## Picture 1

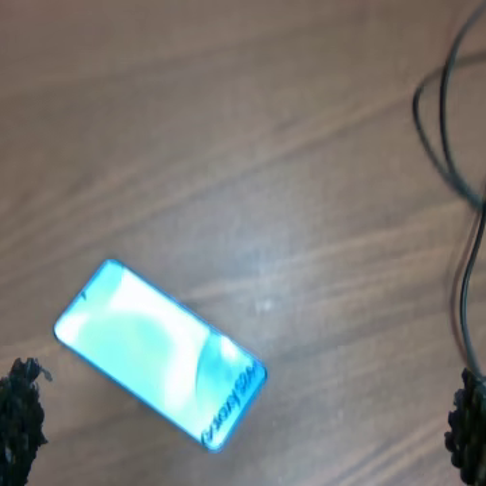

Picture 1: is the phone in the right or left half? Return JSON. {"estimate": "left"}
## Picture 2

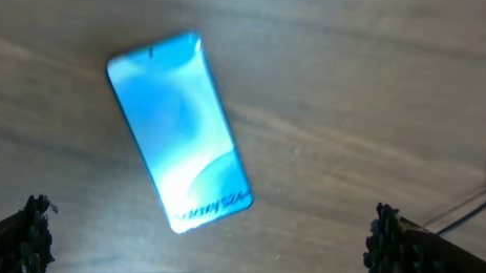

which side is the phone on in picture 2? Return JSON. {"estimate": "left"}
